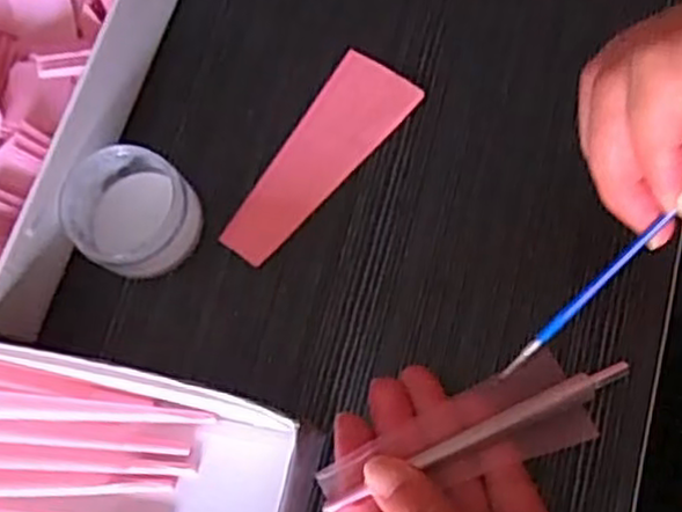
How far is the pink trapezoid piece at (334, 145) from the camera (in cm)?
36.5
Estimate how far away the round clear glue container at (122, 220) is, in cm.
34.8
